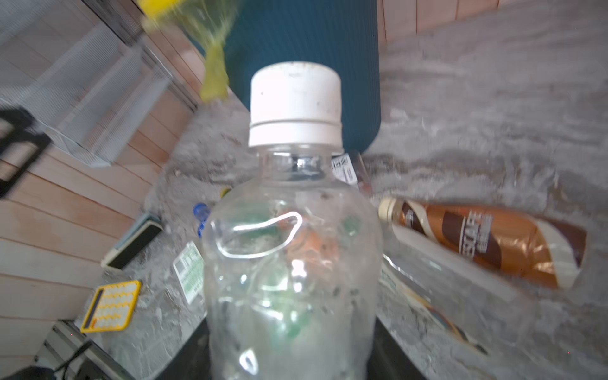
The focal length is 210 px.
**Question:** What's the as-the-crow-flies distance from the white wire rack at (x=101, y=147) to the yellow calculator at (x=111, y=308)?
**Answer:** I get 34.7 cm.

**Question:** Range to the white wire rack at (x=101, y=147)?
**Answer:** It's roughly 51.3 cm from the lens.

